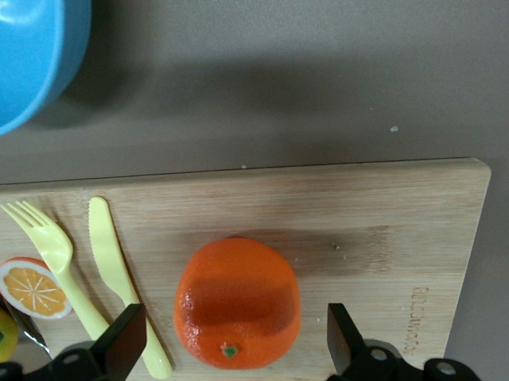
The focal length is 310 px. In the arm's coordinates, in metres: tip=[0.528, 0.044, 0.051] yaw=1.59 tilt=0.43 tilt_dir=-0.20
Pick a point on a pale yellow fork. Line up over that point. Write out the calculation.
Pale yellow fork: pixel (49, 247)
Going straight down, the gripper lands at: (237, 310)
Offset right in the image ≈ -0.131 m
Offset up in the image ≈ 0.007 m
Image right, in the arm's axes = (cos(yaw), sin(yaw)) = (cos(1.59), sin(1.59)) = (-0.019, 1.000)
Image up, in the arm's axes = (-sin(yaw), cos(yaw)) = (-1.000, -0.019)
Move = offset right · image right + offset up · image up = -0.131 · (-0.019, 1.000) + 0.007 · (-1.000, -0.019) = (-0.005, -0.131) m
Goal = tip + move = (0.528, 0.044) + (-0.005, -0.131) = (0.523, -0.087) m
Length of the move = √((-0.005)² + (-0.131)²) = 0.131 m
Lined up before the move (within 0.02 m)? 0.131 ≥ 0.02, so no
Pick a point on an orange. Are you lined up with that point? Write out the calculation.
Orange: pixel (238, 302)
Going straight down, the gripper lands at: (237, 310)
Offset right in the image ≈ 0.001 m
Offset up in the image ≈ 0.011 m
Image right, in the arm's axes = (cos(yaw), sin(yaw)) = (cos(1.59), sin(1.59)) = (-0.019, 1.000)
Image up, in the arm's axes = (-sin(yaw), cos(yaw)) = (-1.000, -0.019)
Move = offset right · image right + offset up · image up = 0.001 · (-0.019, 1.000) + 0.011 · (-1.000, -0.019) = (-0.011, 0.001) m
Goal = tip + move = (0.528, 0.044) + (-0.011, 0.001) = (0.517, 0.045) m
Length of the move = √((-0.011)² + 0.001²) = 0.011 m
Lined up (within 0.02 m)? 0.011 < 0.02, so yes
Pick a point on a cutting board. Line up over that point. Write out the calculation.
Cutting board: pixel (382, 230)
Going straight down, the gripper lands at: (237, 310)
Offset right in the image ≈ 0.081 m
Offset up in the image ≈ 0.024 m
Image right, in the arm's axes = (cos(yaw), sin(yaw)) = (cos(1.59), sin(1.59)) = (-0.019, 1.000)
Image up, in the arm's axes = (-sin(yaw), cos(yaw)) = (-1.000, -0.019)
Move = offset right · image right + offset up · image up = 0.081 · (-0.019, 1.000) + 0.024 · (-1.000, -0.019) = (-0.026, 0.081) m
Goal = tip + move = (0.528, 0.044) + (-0.026, 0.081) = (0.502, 0.125) m
Length of the move = √((-0.026)² + 0.081²) = 0.085 m
Lined up before the move (within 0.02 m)? 0.085 ≥ 0.02, so no
